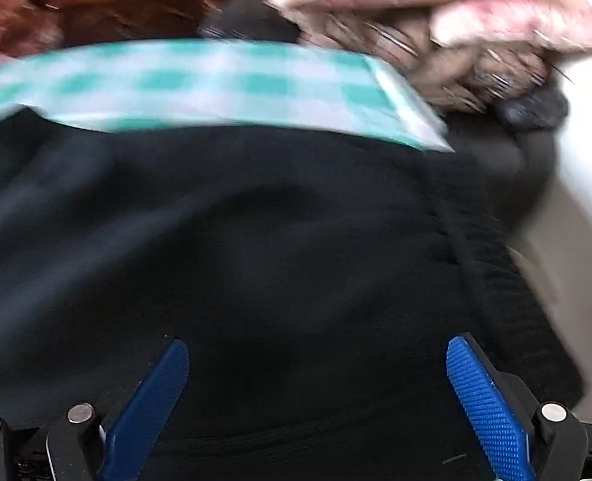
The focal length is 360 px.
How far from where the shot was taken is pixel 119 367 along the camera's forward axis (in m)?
0.123

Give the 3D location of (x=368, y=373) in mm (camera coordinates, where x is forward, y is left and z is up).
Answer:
(132, -28, -52)

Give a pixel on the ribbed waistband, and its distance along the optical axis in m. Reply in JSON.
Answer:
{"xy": [498, 289], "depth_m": 0.155}

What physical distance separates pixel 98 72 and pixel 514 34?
0.766 meters

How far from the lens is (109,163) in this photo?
0.191 meters

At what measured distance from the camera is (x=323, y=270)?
15.8 centimetres

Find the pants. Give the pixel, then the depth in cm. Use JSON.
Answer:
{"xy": [201, 255], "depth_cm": 15.6}

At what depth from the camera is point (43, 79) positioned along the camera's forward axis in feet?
1.062

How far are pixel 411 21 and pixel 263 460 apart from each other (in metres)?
0.786

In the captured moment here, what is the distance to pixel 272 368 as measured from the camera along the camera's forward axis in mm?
132

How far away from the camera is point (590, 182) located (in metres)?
0.663

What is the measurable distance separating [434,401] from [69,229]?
0.190 meters

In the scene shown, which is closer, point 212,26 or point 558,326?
point 212,26

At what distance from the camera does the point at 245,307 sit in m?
0.143

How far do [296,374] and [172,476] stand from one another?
6.2cm

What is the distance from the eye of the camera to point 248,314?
0.463ft

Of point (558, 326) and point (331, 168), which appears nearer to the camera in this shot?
point (331, 168)

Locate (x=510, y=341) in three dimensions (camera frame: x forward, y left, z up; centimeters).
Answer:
(13.8, -9.8, -4.6)

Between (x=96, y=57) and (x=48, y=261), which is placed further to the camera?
(x=96, y=57)
